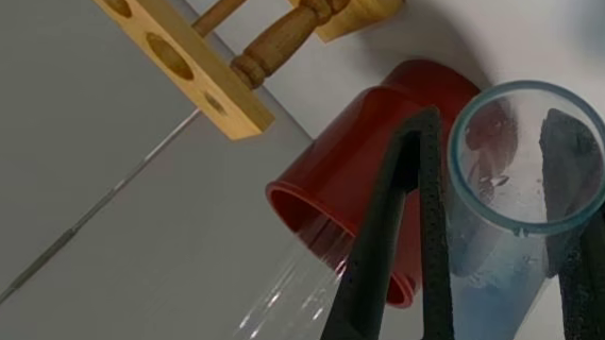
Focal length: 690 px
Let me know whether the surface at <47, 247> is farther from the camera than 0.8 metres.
no
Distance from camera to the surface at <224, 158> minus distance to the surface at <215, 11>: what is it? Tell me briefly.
0.186 metres farther.
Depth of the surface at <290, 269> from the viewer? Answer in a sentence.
I'd estimate 0.506 metres.
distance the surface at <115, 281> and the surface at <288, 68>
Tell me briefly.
About 0.171 metres.
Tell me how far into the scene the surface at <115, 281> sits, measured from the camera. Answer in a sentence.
That's 0.460 metres.
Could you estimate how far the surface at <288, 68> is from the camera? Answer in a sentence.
I'd estimate 0.438 metres.
